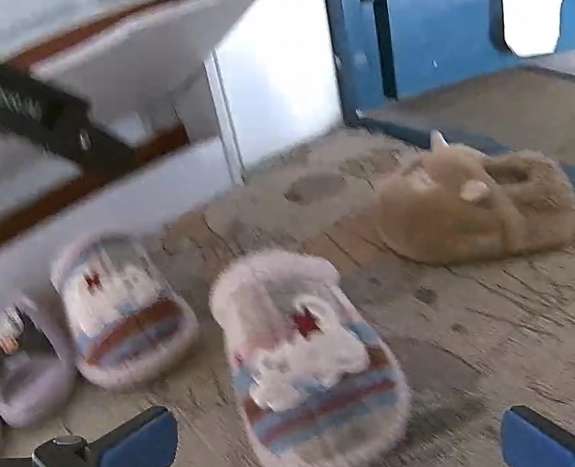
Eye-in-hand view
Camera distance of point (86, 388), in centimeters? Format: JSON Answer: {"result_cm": 45.2}
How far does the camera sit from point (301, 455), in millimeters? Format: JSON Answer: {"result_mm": 297}
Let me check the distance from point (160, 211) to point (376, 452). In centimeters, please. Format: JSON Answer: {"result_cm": 47.9}
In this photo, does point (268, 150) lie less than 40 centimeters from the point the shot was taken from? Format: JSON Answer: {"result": false}
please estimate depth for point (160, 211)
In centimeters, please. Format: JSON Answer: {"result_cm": 68.3}
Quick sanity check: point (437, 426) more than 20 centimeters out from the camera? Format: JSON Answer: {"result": true}
